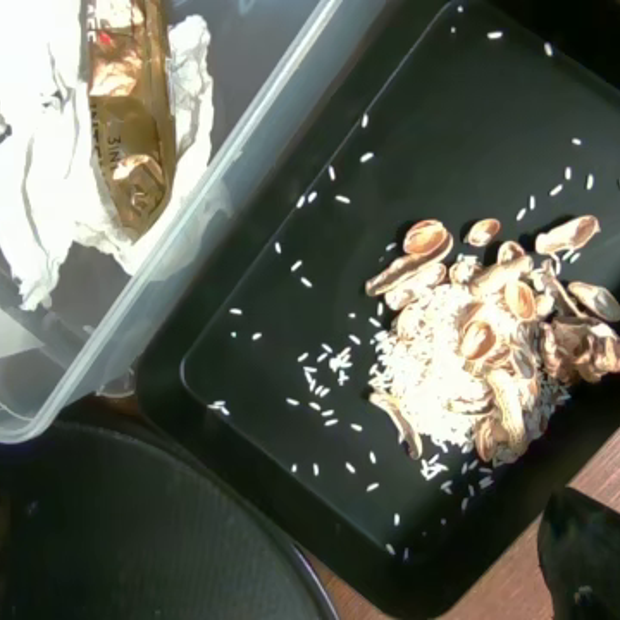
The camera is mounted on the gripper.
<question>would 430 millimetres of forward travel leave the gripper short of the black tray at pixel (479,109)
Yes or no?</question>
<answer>no</answer>
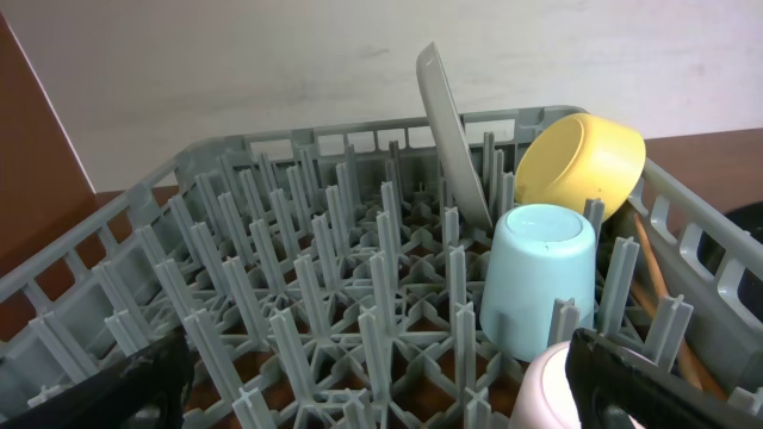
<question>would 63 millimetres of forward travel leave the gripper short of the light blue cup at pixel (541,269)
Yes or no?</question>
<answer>yes</answer>
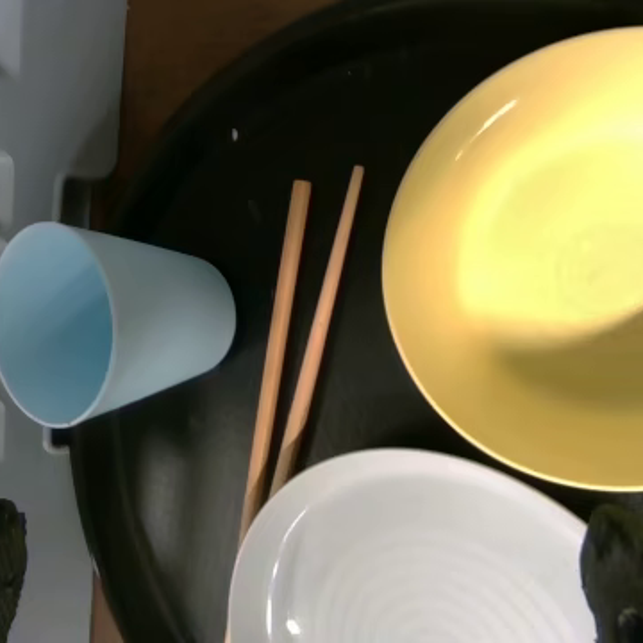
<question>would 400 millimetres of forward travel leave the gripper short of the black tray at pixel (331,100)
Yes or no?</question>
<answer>no</answer>
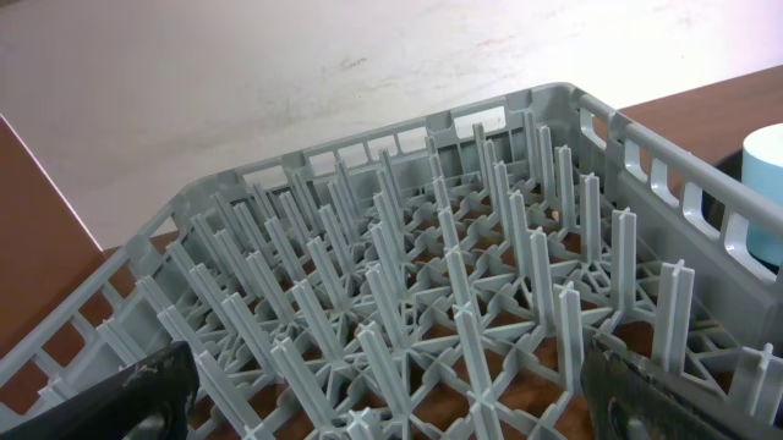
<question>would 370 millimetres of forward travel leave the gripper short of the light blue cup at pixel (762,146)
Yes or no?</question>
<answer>no</answer>
